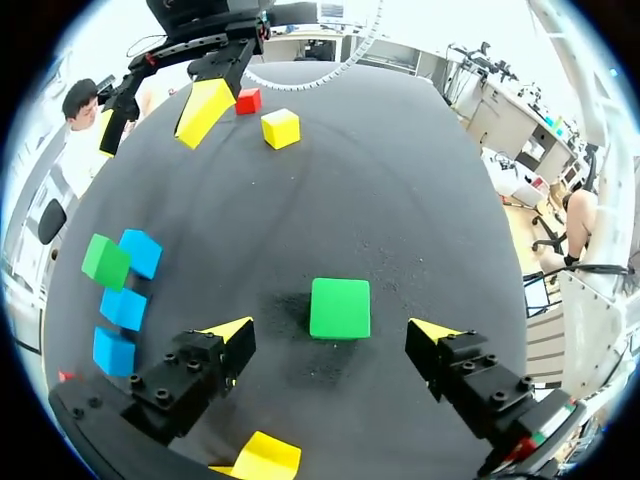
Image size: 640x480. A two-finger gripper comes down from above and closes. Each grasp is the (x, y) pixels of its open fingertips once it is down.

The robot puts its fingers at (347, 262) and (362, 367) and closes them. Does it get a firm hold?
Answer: Yes

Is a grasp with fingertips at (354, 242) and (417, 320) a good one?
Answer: No

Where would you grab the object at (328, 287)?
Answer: [[293, 312], [378, 314]]

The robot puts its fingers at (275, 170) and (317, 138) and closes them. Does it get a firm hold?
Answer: No

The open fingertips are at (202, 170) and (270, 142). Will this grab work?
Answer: No

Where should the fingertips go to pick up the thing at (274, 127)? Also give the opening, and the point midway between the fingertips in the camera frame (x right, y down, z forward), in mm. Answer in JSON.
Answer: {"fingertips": [[259, 144], [302, 127]], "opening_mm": 53, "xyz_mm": [-52, -119, 203]}

